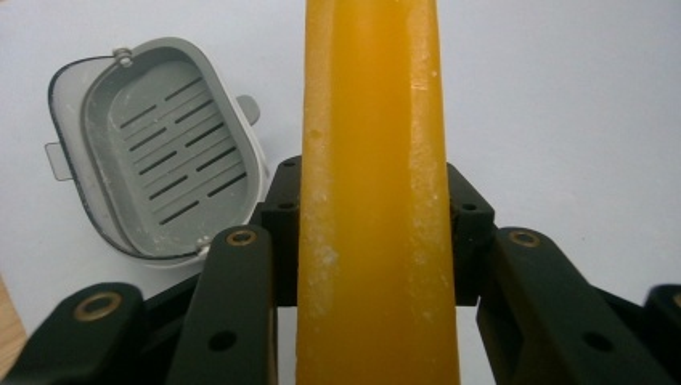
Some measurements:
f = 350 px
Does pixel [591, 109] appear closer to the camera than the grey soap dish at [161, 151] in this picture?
No.
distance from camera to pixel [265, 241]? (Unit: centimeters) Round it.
Approximately 8 centimeters.
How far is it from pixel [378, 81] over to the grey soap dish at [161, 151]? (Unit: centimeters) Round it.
Approximately 16 centimeters.
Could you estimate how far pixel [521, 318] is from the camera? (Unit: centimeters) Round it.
Approximately 6 centimeters.
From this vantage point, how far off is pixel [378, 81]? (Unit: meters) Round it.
Approximately 0.08 meters.
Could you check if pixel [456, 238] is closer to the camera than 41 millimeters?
No.
